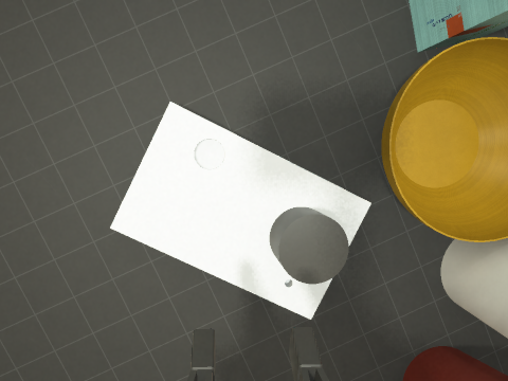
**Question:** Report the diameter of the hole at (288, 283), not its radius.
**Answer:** Around 0.005 m

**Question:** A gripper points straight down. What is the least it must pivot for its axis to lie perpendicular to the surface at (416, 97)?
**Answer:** Around 45°

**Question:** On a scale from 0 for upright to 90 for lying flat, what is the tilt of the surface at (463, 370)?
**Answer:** Around 8°

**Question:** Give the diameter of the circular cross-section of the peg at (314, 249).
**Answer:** Around 0.041 m

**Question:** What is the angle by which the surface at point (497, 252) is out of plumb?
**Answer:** Around 3°

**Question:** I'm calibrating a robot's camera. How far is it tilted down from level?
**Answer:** Around 80°

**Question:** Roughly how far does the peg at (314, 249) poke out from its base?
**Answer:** Around 0.030 m

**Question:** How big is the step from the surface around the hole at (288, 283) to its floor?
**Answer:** Around 0.008 m

